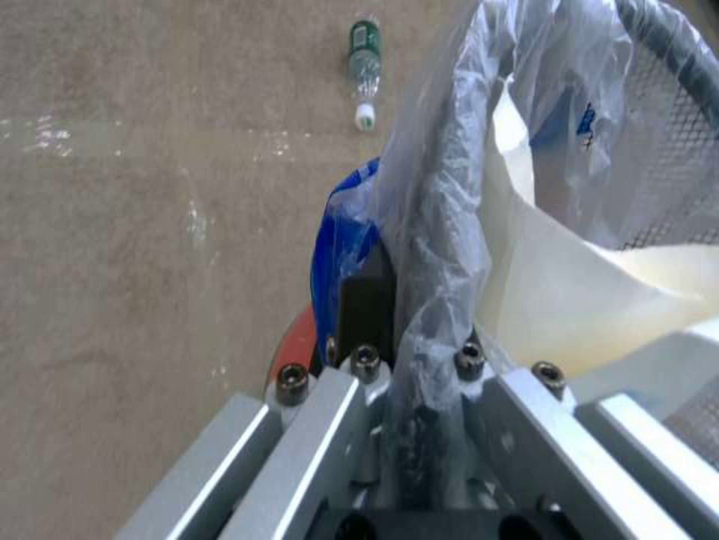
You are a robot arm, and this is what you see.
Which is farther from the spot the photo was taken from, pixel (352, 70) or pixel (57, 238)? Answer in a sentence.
Of pixel (352, 70) and pixel (57, 238), the one sitting further away is pixel (352, 70).
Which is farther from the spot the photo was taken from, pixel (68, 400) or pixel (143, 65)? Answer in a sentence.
Of pixel (68, 400) and pixel (143, 65), the one sitting further away is pixel (143, 65).
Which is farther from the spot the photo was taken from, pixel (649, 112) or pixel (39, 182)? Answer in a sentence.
Of pixel (649, 112) and pixel (39, 182), the one sitting further away is pixel (39, 182).
